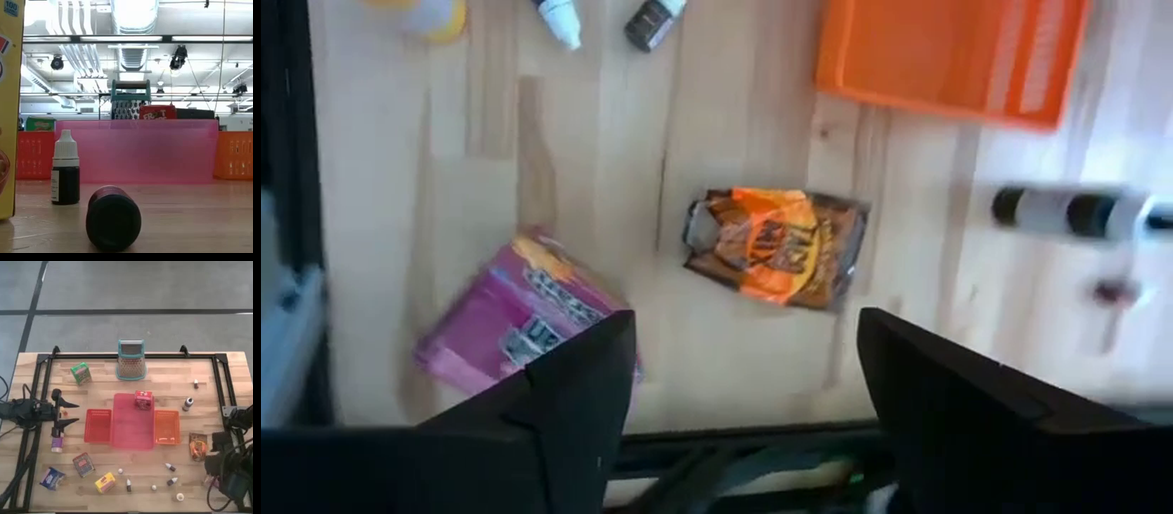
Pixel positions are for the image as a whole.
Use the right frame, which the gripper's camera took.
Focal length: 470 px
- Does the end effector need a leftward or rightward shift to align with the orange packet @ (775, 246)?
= right
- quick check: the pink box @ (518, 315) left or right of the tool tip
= left
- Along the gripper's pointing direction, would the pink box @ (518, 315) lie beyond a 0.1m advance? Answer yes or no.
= No.
